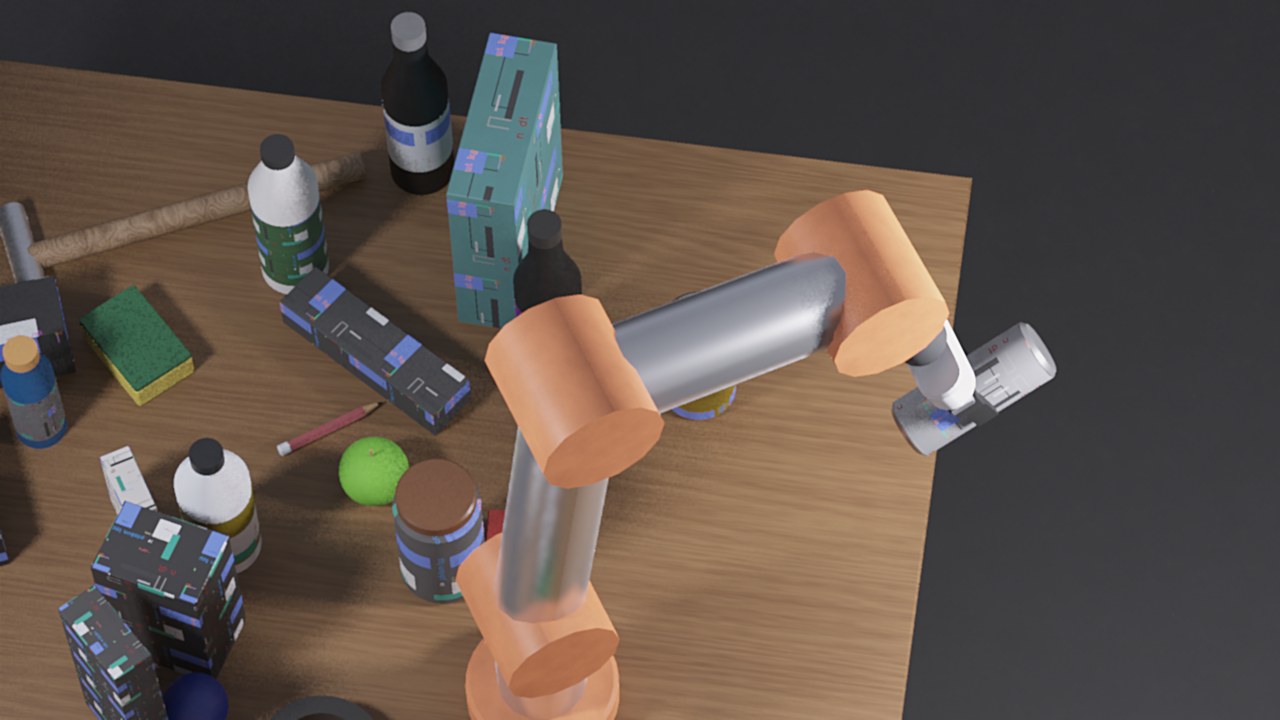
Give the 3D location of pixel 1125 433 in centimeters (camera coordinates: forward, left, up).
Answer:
(440.6, -52.3, -7.9)

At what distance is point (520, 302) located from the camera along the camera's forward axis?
11.727 ft

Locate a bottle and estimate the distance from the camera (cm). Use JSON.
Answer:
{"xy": [416, 112], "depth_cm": 366.6}

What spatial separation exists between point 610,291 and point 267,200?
0.335m

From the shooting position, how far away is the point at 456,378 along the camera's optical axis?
3644mm

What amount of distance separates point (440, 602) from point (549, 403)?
555 mm

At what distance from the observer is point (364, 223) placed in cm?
377.1

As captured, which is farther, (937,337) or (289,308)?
(289,308)

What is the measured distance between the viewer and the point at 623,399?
3.048 meters

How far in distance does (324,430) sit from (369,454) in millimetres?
83

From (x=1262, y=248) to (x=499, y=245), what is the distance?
1.237 meters

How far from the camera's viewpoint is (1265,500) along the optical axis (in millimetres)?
4363

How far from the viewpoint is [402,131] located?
3697 millimetres

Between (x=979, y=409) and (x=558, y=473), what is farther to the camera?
(x=979, y=409)

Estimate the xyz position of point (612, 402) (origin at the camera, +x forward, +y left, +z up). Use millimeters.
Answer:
(3042, 20, -32)

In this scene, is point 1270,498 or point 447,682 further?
point 1270,498

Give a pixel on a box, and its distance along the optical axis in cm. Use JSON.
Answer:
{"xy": [110, 661], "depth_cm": 334.6}

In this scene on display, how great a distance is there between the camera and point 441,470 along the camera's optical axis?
137.09 inches

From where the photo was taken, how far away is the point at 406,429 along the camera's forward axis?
3.663m
